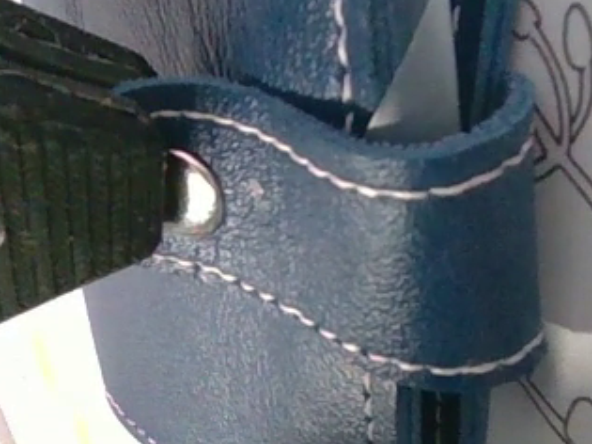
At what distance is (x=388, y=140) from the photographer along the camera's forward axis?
64mm

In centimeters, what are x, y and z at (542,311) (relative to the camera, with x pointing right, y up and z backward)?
(2.1, -0.8, -7.0)

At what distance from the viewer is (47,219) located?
6.8 cm

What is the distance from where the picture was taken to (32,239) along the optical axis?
69 millimetres

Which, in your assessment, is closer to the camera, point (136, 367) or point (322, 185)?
point (322, 185)

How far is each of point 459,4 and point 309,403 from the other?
4.3 cm

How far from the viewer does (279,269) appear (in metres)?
0.075

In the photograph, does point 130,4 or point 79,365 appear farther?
point 79,365

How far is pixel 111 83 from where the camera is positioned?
7.5 centimetres

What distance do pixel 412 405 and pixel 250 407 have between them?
1.05 inches

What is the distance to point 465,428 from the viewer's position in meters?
0.077

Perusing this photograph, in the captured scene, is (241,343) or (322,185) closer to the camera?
(322,185)

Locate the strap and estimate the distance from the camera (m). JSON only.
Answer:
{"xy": [361, 256], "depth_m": 0.065}

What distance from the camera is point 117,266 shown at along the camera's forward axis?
7.5 cm

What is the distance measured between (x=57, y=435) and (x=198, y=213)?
237 millimetres

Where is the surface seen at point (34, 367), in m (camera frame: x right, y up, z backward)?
(-0.099, -0.055, -0.299)

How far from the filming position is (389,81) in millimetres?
63
